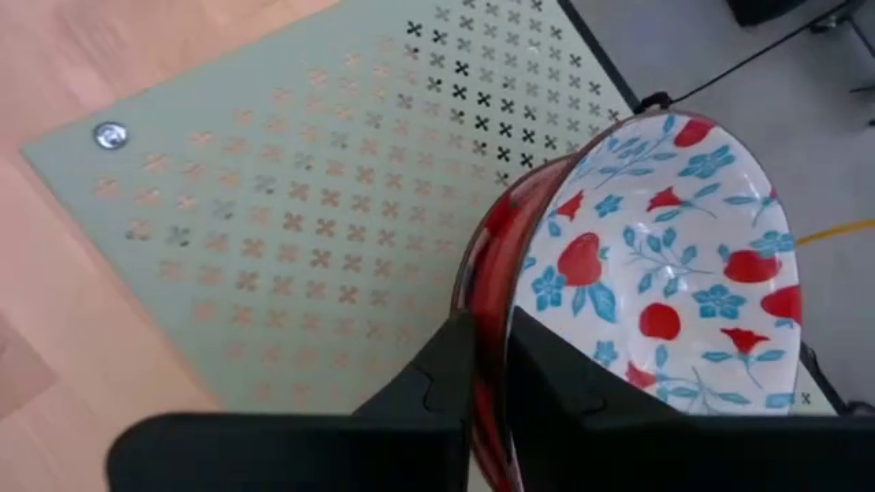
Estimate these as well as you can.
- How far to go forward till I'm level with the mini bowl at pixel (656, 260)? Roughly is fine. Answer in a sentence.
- Along where the gripper points, the separation between its tips and the mini bowl at pixel (656, 260) is 0.05 m.
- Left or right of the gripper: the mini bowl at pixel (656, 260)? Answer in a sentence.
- To reach the mini bowl at pixel (656, 260), the hand has to go right.
